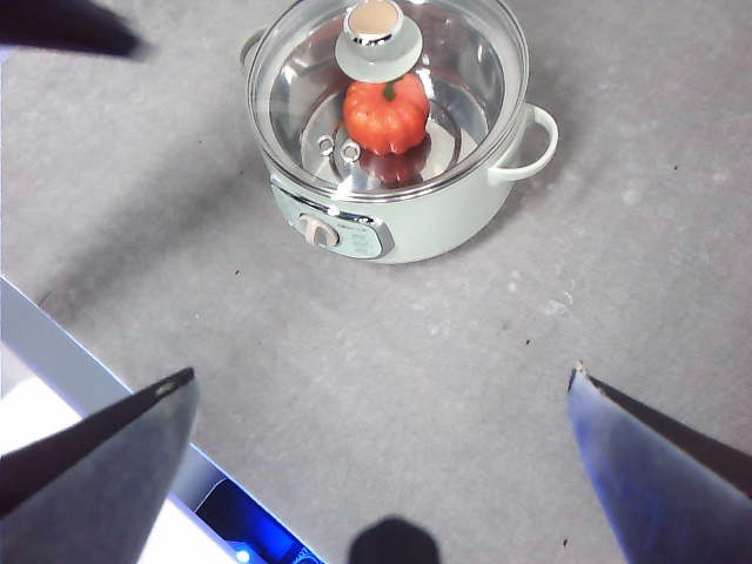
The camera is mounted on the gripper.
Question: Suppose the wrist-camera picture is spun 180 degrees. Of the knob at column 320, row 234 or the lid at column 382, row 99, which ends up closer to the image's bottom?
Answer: the lid

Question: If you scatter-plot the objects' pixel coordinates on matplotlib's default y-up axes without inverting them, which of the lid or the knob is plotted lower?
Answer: the lid

